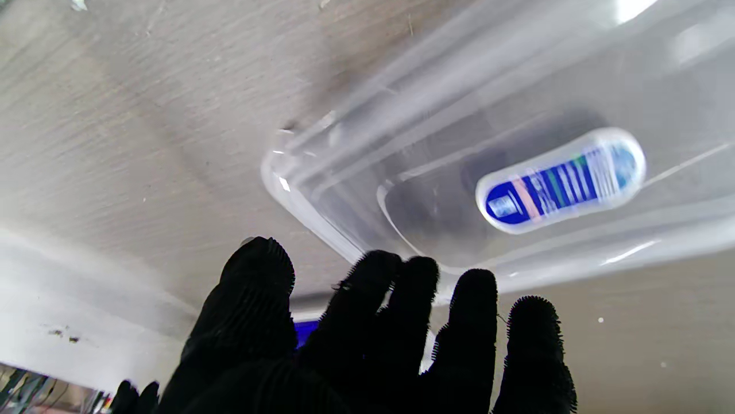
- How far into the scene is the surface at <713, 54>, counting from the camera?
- 8.8 cm.
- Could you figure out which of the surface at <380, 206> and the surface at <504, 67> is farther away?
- It would be the surface at <380, 206>.
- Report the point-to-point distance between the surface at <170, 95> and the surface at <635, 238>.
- ~22.0 cm
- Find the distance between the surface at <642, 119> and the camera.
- Estimated at 10.6 cm.
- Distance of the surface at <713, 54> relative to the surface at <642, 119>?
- 2.3 cm or so.
